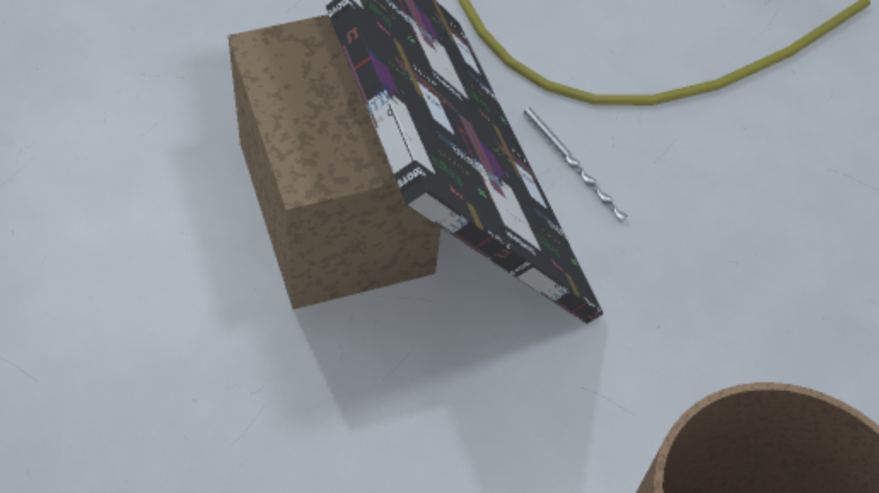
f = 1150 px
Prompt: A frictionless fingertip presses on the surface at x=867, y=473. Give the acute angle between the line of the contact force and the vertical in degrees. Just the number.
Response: 90

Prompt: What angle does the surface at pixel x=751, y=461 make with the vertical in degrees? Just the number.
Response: 0

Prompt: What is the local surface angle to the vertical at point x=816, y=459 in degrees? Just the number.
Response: 0

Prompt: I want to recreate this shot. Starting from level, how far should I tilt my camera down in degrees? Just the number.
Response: 55

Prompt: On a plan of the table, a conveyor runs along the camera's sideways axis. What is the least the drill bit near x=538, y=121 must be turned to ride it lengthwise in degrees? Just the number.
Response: 57

